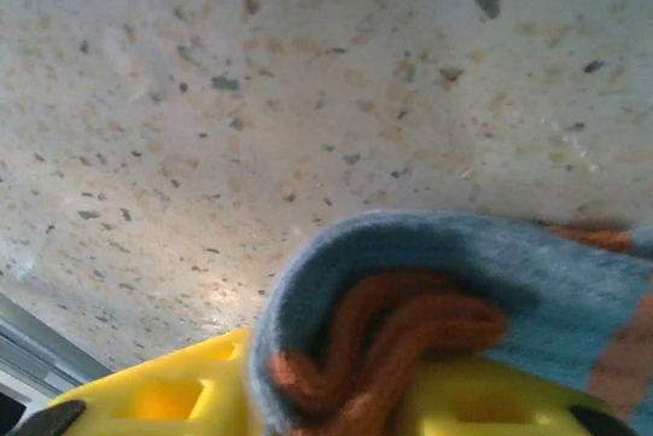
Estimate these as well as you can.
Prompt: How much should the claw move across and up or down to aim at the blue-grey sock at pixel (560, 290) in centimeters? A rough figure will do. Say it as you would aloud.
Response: four centimetres right and three centimetres up

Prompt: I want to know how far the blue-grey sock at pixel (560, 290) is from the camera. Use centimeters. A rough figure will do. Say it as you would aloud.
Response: seven centimetres

